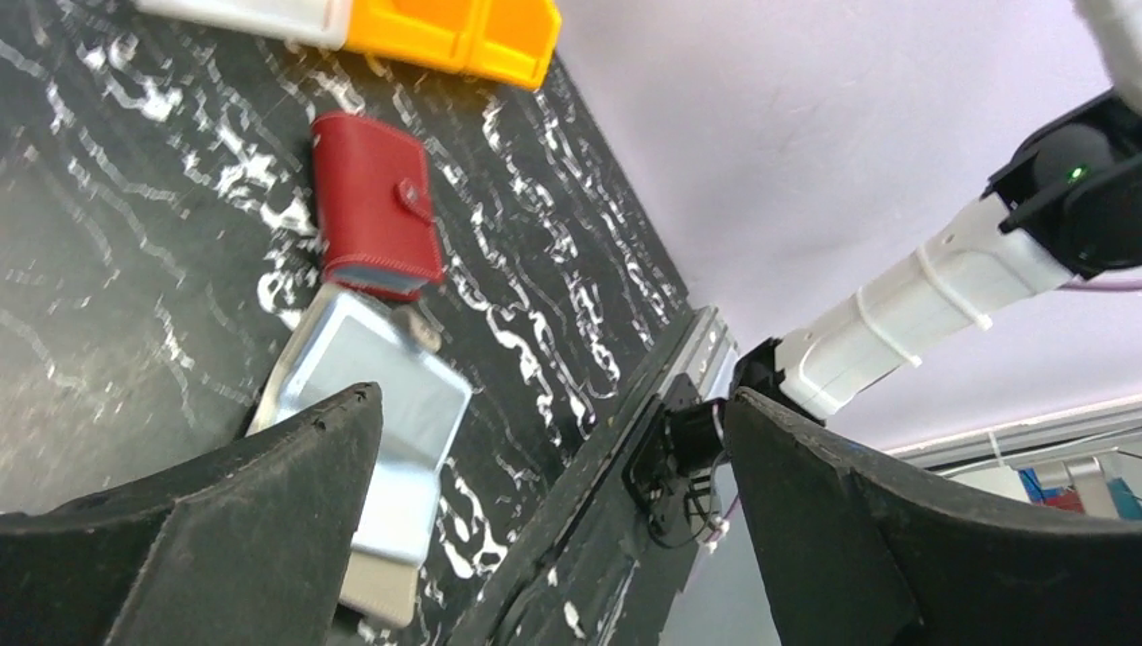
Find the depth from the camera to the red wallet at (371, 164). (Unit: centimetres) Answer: 34.9
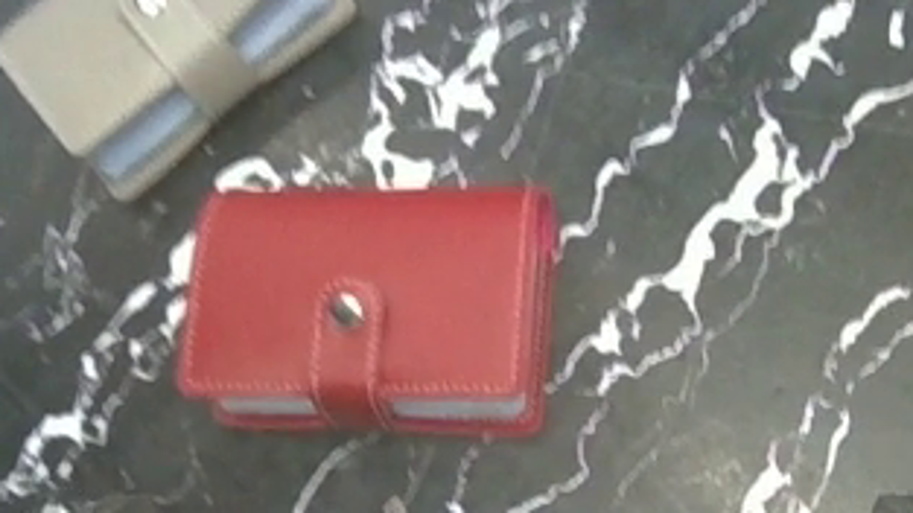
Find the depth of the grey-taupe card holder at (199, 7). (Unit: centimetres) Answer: 40.2
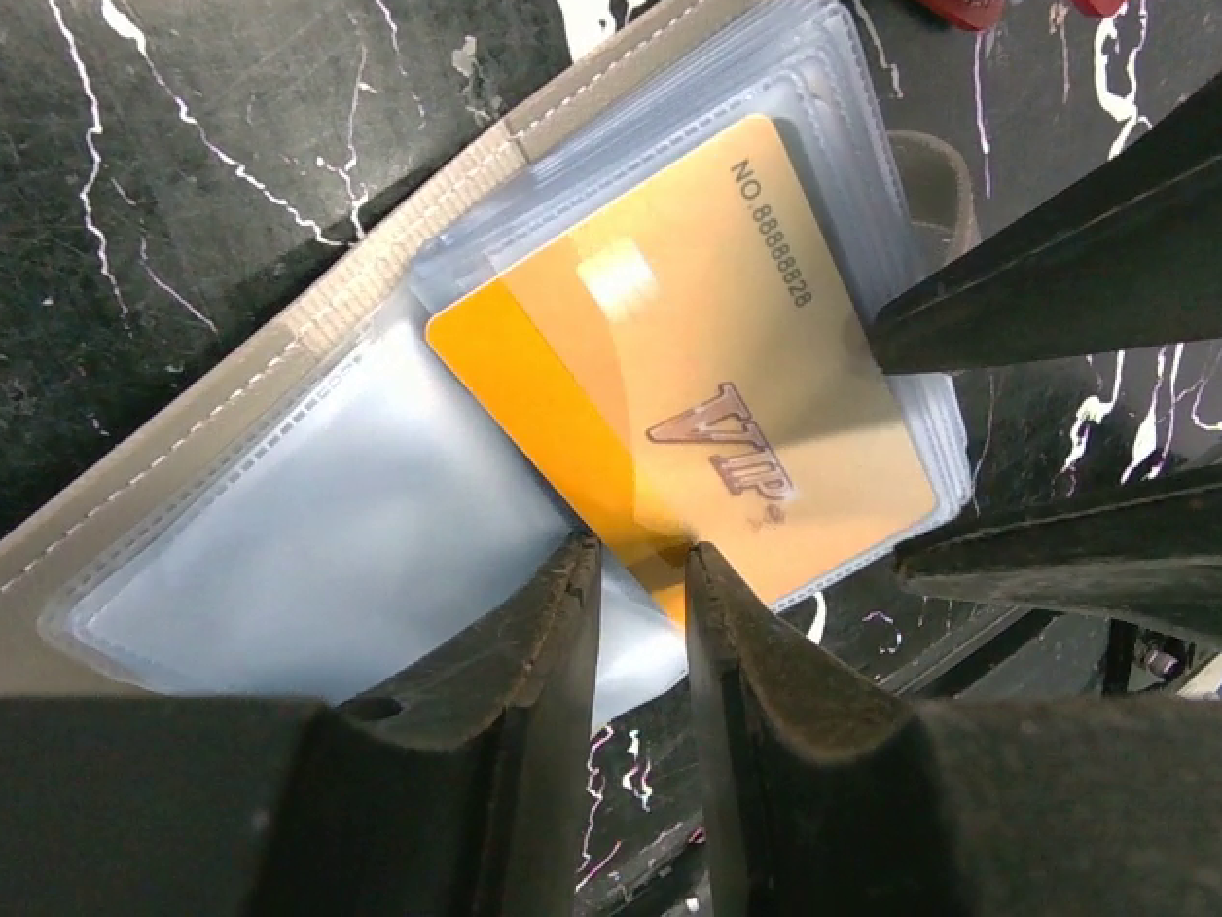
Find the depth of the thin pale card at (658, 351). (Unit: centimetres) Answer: 12.5
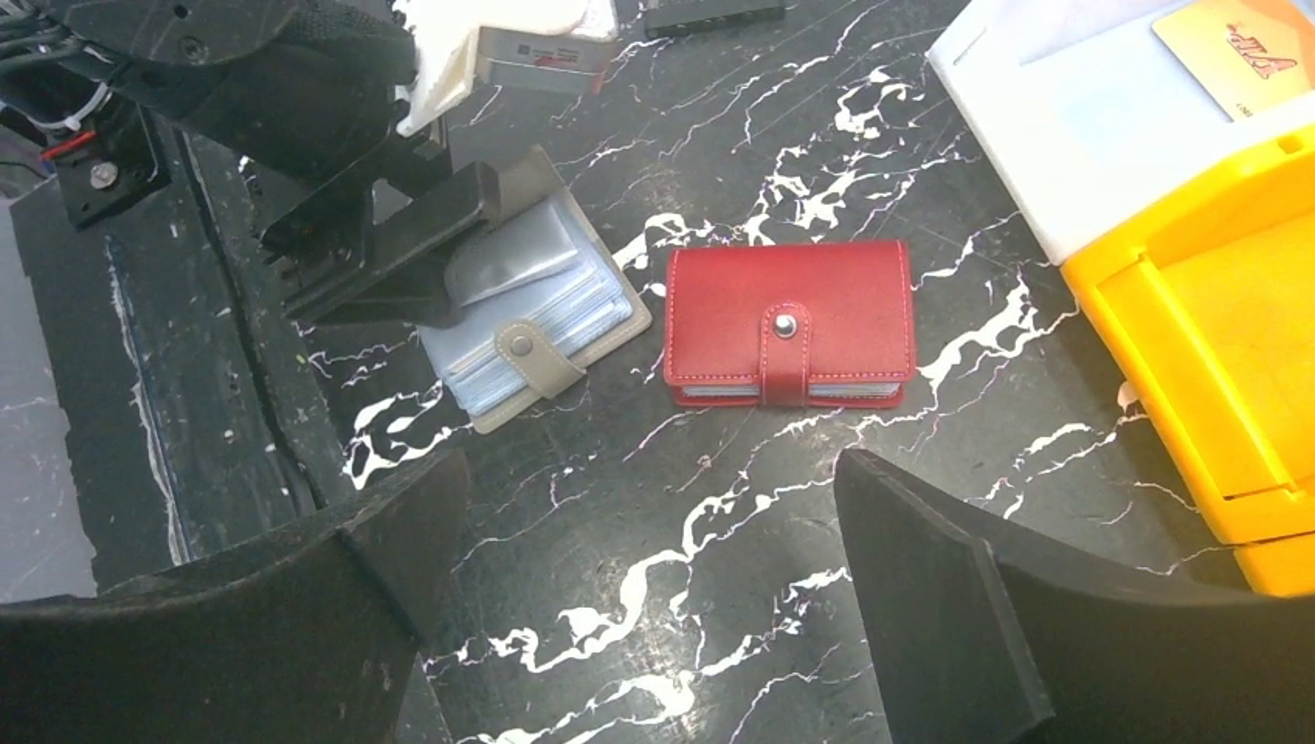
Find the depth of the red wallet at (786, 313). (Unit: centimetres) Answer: 28.1
